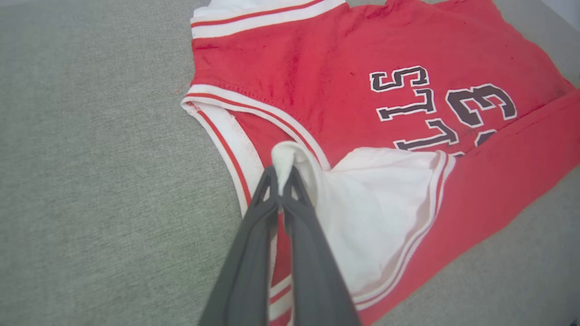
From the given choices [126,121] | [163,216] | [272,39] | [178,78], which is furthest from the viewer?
[272,39]

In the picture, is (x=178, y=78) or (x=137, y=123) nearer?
(x=137, y=123)

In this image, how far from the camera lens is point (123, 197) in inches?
5.58

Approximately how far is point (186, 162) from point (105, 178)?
53 millimetres

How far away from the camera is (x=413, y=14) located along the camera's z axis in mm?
265

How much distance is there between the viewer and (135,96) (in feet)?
0.570

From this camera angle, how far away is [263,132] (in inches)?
6.71

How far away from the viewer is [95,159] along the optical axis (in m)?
0.150

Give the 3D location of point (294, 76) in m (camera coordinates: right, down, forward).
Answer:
(0.004, -0.069, 0.196)

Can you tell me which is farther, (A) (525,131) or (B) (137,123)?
(A) (525,131)

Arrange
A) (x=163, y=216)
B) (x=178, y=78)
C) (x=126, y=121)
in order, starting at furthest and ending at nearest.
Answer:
1. (x=178, y=78)
2. (x=126, y=121)
3. (x=163, y=216)

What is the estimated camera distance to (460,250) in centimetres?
16.2

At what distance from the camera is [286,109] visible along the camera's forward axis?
0.180m

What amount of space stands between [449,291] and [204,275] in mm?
170

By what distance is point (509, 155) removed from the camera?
193mm

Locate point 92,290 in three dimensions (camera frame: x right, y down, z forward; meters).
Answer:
(-0.113, 0.078, 0.120)

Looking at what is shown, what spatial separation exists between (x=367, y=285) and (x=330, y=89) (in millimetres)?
152

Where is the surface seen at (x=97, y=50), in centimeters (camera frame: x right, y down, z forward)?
(-17.2, -9.3, 19.1)

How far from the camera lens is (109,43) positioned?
197 mm

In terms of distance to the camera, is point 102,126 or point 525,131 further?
point 525,131

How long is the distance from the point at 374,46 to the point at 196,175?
214 mm

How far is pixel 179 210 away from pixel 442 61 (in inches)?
11.35

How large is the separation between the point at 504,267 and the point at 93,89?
0.359 meters
